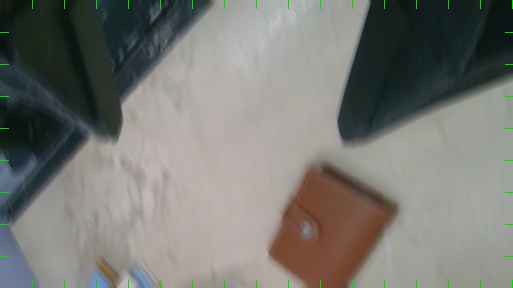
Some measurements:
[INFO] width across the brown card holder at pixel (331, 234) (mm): 79
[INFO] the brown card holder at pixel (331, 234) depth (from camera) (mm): 332
